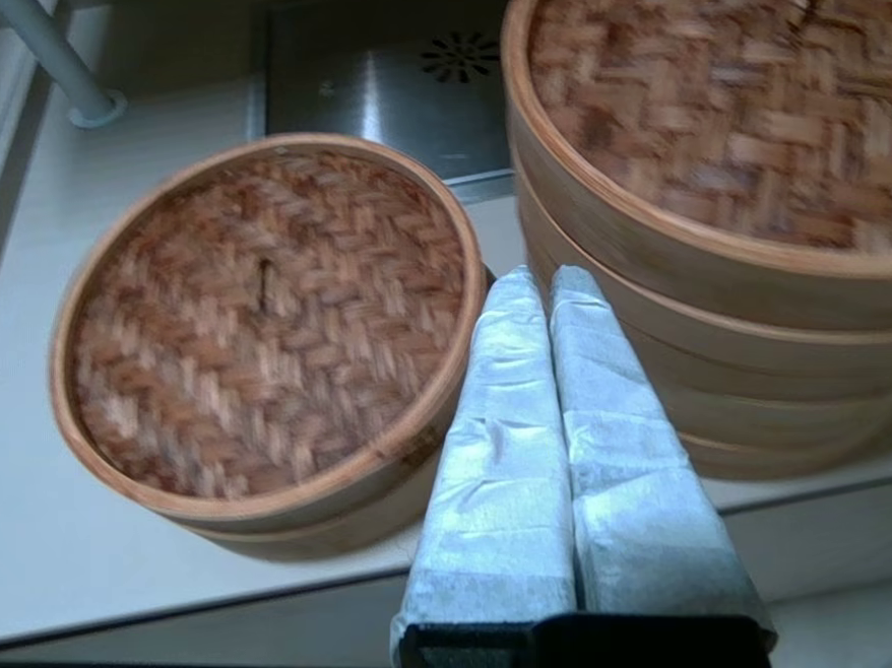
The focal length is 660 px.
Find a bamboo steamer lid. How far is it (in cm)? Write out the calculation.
Pixel: (270, 311)
Edges: (208, 533), (321, 135)
Span in pixels = √((321 − 208)² + (533 − 135)²) = 414 px
Real span ≈ 26.0 cm
Depth = focal length × real span ÷ span in pixels = 660 × 26.0 ÷ 414 = 41.4 cm
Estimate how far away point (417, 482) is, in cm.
37.1
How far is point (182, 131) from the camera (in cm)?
59.0
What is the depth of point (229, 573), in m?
0.400
